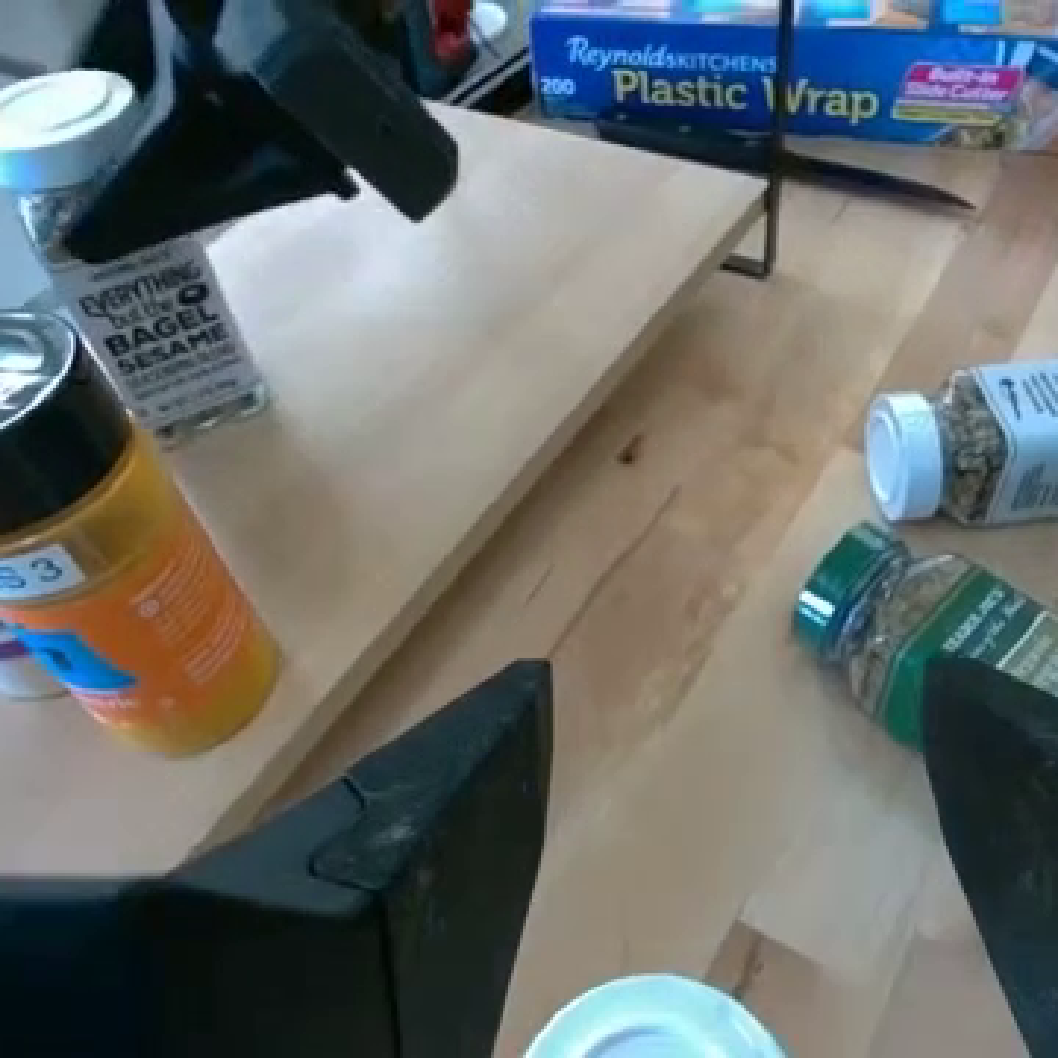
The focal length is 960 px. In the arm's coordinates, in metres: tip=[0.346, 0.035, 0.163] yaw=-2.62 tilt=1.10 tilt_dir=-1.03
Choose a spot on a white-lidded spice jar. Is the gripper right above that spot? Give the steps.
White-lidded spice jar: pixel (1050, 439)
Going straight down, the gripper lands: below the picture
Error right in the picture ≈ 0.118 m
Error up in the picture ≈ 0.172 m
Picture right, in the arm's axes = (cos(yaw), sin(yaw)) = (cos(-2.62), sin(-2.62)) = (-0.867, -0.498)
Picture up, in the arm's axes = (-sin(yaw), cos(yaw)) = (0.498, -0.867)
Move = error right × picture right + error up × picture up = 0.118 × (-0.867, -0.498) + 0.172 × (0.498, -0.867) = (-0.017, -0.208) m
New position = tip + move = (0.346, 0.035) + (-0.017, -0.208) = (0.329, -0.173) m
Length of the move = √((-0.017)² + (-0.208)²) = 0.209 m
Lined up (within 0.02 m)? 0.209 ≥ 0.02, so no
